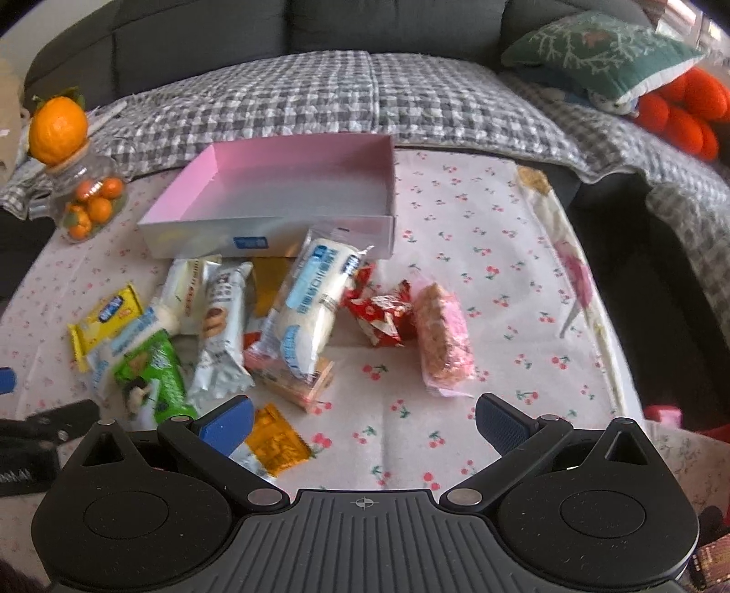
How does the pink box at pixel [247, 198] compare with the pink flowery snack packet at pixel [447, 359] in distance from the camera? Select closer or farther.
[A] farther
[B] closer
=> A
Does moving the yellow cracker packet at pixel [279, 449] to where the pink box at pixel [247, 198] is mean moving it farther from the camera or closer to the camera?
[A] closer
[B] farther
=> B
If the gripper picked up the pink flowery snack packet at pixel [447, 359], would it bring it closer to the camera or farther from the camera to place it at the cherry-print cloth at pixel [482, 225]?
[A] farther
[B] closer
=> A
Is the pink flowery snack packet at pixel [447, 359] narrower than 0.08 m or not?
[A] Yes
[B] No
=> A
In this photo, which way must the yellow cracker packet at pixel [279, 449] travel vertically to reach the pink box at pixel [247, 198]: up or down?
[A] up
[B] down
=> A
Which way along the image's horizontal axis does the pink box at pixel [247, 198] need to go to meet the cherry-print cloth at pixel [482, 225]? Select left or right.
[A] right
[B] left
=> A
